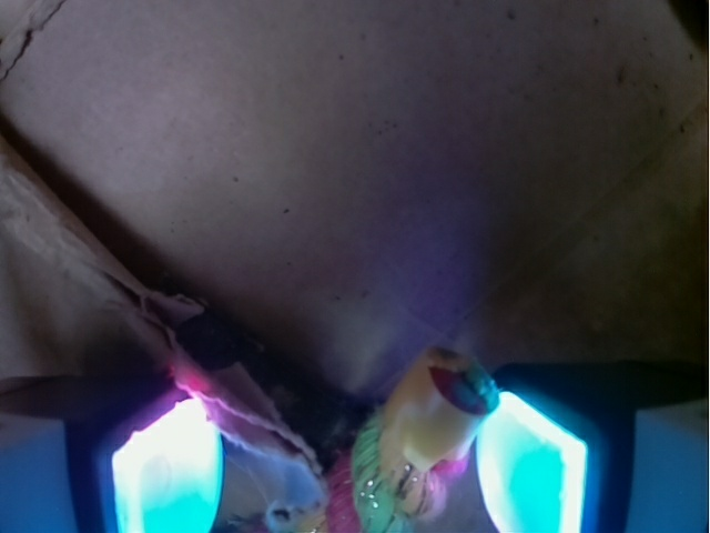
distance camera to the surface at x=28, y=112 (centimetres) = 5.7
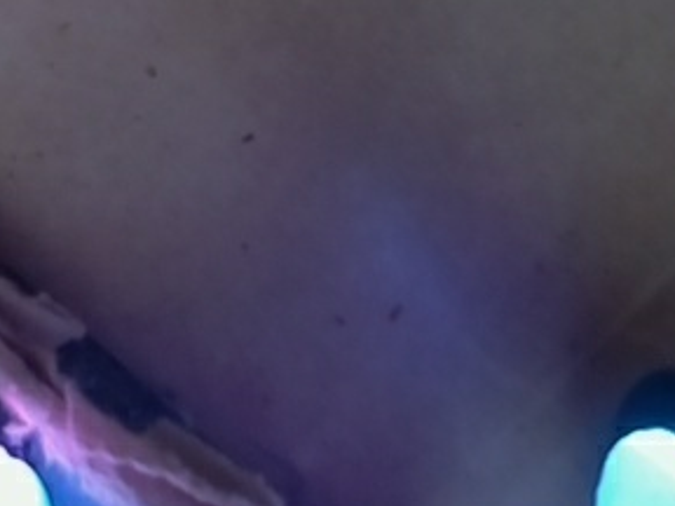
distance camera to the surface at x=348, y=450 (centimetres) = 7.8
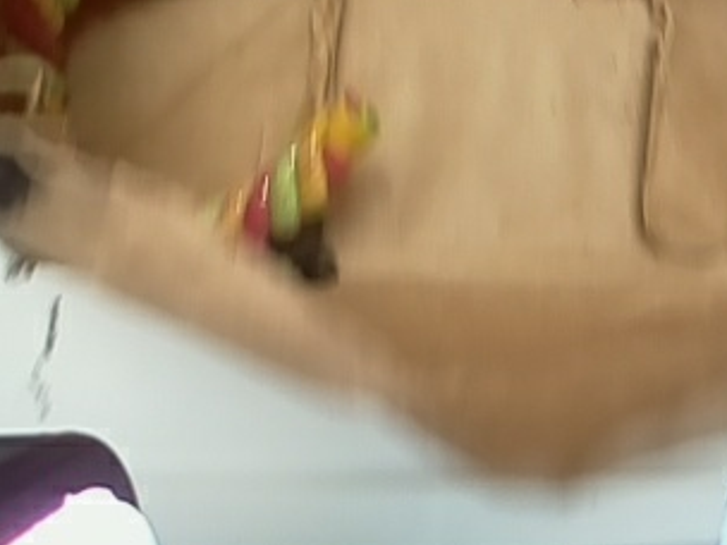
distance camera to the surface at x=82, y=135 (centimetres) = 24.5
